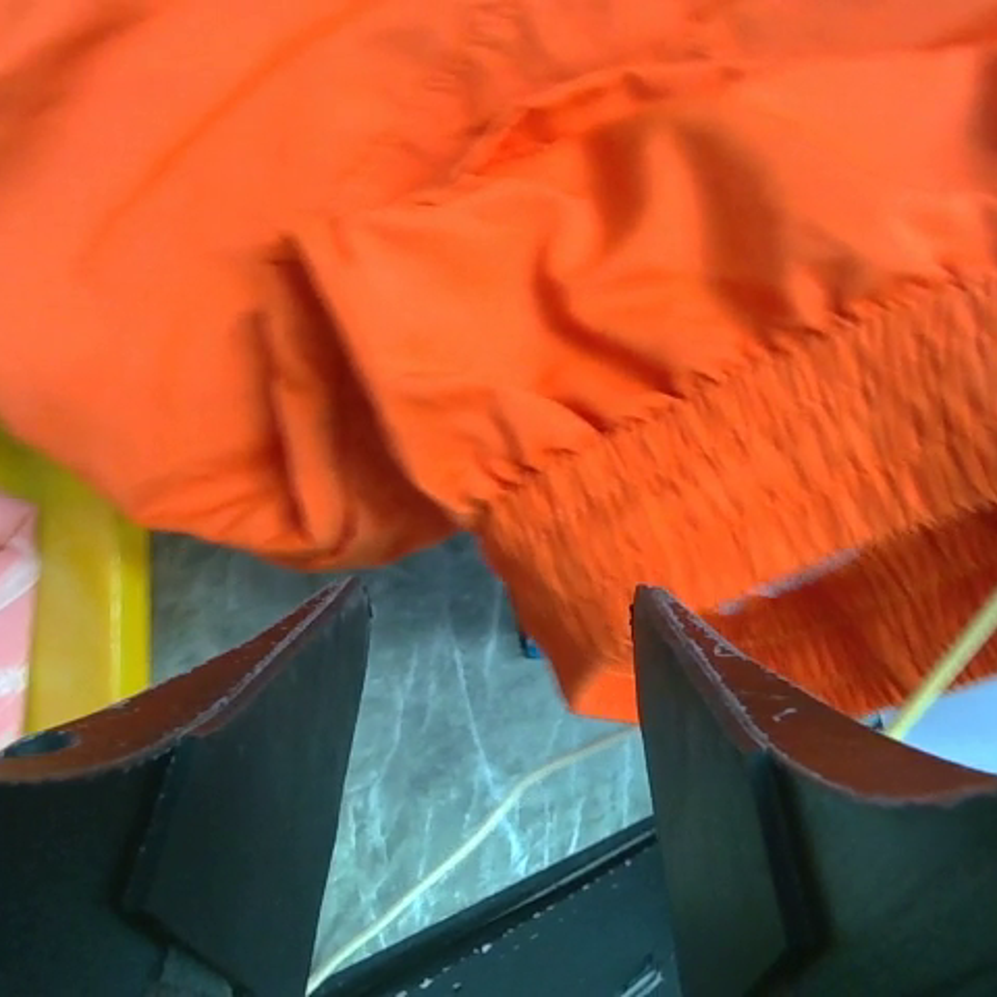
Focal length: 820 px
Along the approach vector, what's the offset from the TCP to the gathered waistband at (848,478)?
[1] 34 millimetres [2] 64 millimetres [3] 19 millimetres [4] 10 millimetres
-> [1]
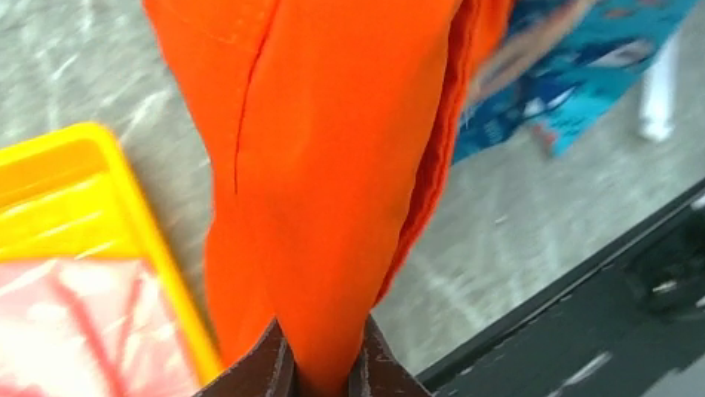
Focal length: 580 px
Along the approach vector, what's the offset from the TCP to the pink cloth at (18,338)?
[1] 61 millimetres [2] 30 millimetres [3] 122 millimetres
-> [3]
